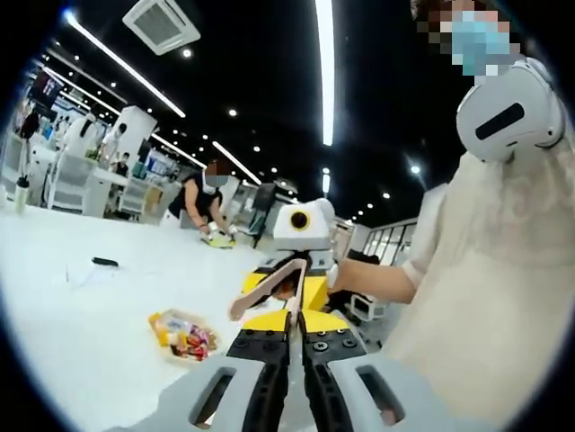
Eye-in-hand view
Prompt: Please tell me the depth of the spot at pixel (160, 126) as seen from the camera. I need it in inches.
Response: 173.5 in.

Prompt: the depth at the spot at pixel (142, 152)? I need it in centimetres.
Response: 277.8 cm.

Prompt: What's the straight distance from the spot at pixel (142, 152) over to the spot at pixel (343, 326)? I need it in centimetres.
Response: 427.4 cm.

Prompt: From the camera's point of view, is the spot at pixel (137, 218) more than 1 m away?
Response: Yes.

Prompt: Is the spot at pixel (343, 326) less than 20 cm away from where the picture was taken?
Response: Yes.

